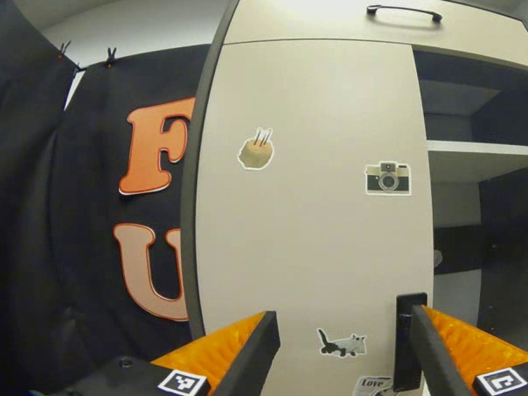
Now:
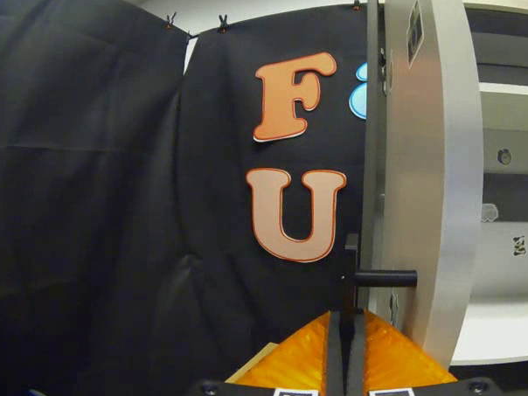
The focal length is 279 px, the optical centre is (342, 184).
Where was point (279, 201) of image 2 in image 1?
[146, 259]
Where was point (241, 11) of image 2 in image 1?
[132, 45]
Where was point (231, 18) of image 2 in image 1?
[119, 52]
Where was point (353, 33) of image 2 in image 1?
hidden
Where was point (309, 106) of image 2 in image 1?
[174, 157]
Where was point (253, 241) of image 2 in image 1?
[128, 297]
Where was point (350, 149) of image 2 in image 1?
hidden
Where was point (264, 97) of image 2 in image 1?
[132, 145]
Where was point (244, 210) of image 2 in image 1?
[116, 266]
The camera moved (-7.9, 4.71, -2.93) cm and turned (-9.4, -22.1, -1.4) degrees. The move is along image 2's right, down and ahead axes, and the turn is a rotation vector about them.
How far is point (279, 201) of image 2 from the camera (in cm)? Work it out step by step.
In image 1: (146, 259)
Lens distortion: too large to triangulate
Depth ≈ 80.9 cm
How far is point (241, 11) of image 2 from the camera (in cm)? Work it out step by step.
In image 1: (132, 45)
Lens distortion: too large to triangulate
Depth ≈ 95.2 cm
